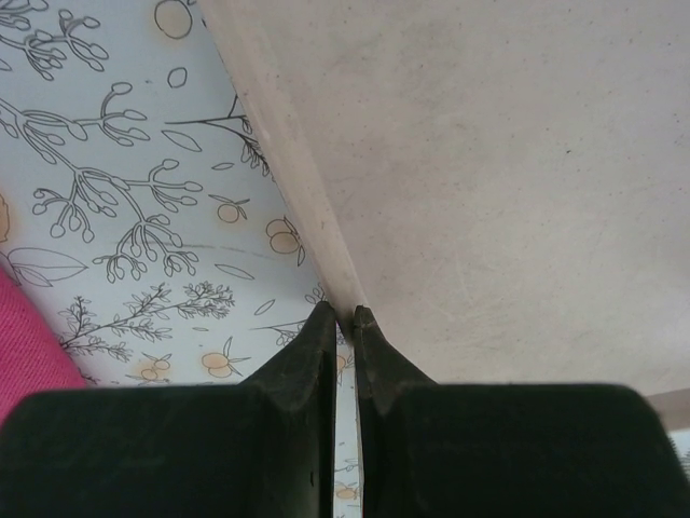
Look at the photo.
left or right of the jaws: the magenta cloth located at (35, 364)
Tell me briefly. -> That's left.
